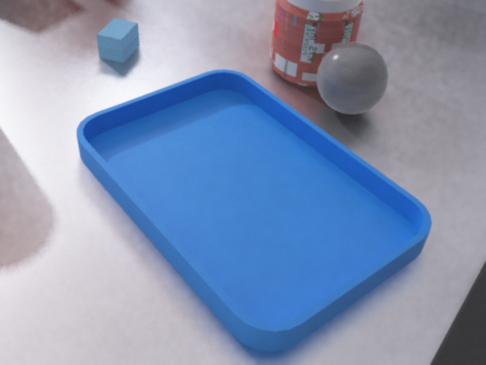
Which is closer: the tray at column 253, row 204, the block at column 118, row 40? The tray
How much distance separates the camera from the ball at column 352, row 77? 50.8 centimetres
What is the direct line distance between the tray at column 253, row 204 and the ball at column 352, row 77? 15.1 centimetres
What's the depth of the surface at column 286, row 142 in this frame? 51.2 centimetres
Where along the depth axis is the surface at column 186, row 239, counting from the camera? 42.1 centimetres
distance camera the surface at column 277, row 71 59.0 centimetres
